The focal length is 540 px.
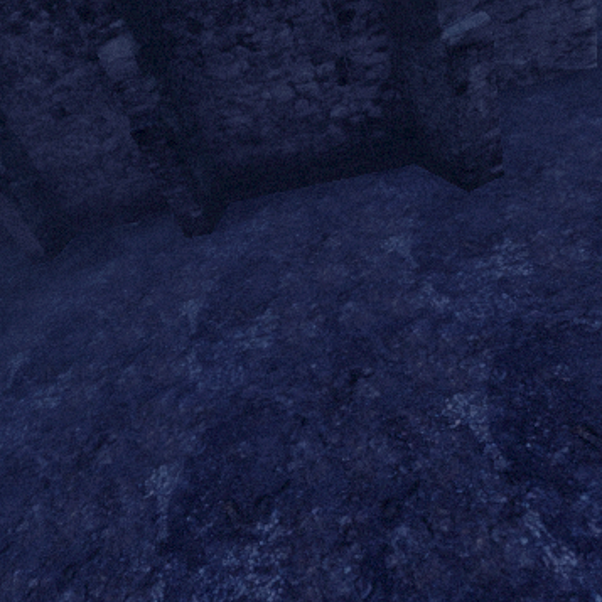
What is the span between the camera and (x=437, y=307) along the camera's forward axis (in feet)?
22.3

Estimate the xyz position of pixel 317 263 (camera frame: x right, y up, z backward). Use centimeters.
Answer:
(22, 56, -841)

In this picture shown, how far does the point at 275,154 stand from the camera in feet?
34.3

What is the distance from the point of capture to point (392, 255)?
314 inches

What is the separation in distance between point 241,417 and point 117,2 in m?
6.73

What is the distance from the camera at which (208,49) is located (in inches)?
372

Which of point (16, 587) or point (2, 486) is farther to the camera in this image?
point (2, 486)

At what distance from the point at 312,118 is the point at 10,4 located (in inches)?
231

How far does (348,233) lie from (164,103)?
396cm

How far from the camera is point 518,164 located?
8879 millimetres

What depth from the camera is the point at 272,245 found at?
9.33 m

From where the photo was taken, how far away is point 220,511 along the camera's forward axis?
17.5 ft

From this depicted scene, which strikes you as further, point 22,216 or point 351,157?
point 22,216

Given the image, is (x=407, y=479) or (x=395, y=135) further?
(x=395, y=135)

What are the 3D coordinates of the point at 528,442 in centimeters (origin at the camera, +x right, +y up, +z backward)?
(201, -128, -499)

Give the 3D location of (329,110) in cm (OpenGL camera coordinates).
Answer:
(46, 332, -971)

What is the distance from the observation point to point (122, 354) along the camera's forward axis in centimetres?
810

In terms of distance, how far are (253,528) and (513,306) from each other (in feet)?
12.5

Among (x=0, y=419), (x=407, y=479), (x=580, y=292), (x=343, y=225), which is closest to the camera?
(x=407, y=479)

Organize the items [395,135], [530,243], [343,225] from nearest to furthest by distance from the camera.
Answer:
[530,243], [343,225], [395,135]

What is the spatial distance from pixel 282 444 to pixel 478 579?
90.8 inches

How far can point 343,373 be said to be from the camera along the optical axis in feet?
20.9

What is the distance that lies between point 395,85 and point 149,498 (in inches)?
292
